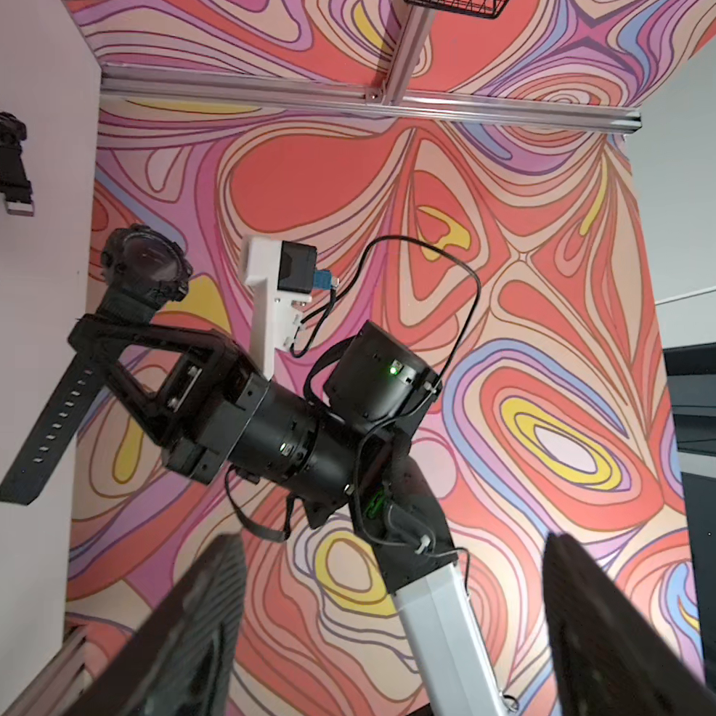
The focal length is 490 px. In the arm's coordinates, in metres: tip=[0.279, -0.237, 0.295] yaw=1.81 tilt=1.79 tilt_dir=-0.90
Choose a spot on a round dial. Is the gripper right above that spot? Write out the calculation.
Round dial: at (147, 264)
Where the gripper would land: left of the picture
Offset right in the picture ≈ -0.235 m (measured parallel to the ground, though from here the point appears right of the landing spot)
Offset up in the picture ≈ -0.055 m
Picture right, in the arm's axes = (cos(yaw), sin(yaw)) = (cos(1.81), sin(1.81)) = (-0.237, 0.972)
Picture up, in the arm's axes = (-sin(yaw), cos(yaw)) = (-0.972, -0.237)
Move = offset right × picture right + offset up × picture up = -0.235 × (-0.237, 0.972) + (-0.055) × (-0.972, -0.237) = (0.109, -0.215) m
Goal = tip + move = (0.279, -0.237) + (0.109, -0.215) = (0.388, -0.452) m
Distance to move = √(0.109² + (-0.215)²) = 0.241 m
Lined up (within 0.02 m)? 0.241 ≥ 0.02, so no
